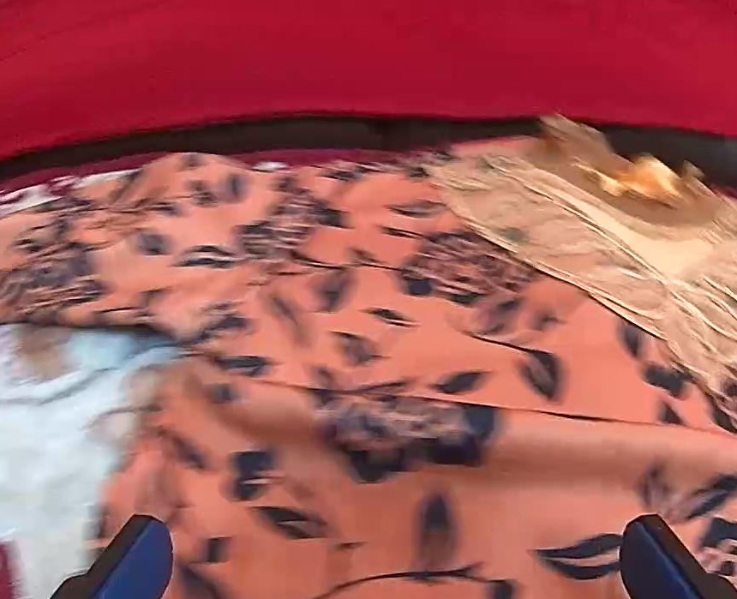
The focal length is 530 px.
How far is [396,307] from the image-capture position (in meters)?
0.261

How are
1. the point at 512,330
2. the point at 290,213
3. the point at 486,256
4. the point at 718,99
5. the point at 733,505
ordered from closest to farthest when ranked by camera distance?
1. the point at 733,505
2. the point at 512,330
3. the point at 486,256
4. the point at 290,213
5. the point at 718,99

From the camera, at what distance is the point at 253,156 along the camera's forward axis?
17.19 inches

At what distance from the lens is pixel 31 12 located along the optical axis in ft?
1.527

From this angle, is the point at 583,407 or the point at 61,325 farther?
the point at 61,325

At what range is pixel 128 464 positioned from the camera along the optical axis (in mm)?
185

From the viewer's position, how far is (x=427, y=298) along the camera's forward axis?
0.860ft

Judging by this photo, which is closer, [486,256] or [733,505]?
[733,505]

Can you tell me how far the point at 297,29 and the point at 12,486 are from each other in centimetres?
43.4

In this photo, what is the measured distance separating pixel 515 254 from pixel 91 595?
0.822 ft

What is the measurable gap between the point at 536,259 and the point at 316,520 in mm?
170

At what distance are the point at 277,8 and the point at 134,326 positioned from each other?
14.08 inches

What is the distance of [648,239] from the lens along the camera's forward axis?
0.918 ft

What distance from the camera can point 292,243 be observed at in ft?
0.965

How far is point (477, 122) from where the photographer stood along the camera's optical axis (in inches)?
17.75

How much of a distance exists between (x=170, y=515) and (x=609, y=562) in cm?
16.1

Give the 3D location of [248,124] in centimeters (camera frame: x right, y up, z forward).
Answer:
(-11.2, 16.4, 46.5)

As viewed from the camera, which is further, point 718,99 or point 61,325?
point 718,99

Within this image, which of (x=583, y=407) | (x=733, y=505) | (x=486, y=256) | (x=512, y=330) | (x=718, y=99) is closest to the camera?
(x=733, y=505)

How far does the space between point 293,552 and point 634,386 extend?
15.1 cm

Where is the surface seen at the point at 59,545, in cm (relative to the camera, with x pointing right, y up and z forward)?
(-12.7, -9.4, 16.9)

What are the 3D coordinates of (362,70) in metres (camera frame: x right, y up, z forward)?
(-0.008, 0.209, 0.451)

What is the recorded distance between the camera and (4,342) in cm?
23.9
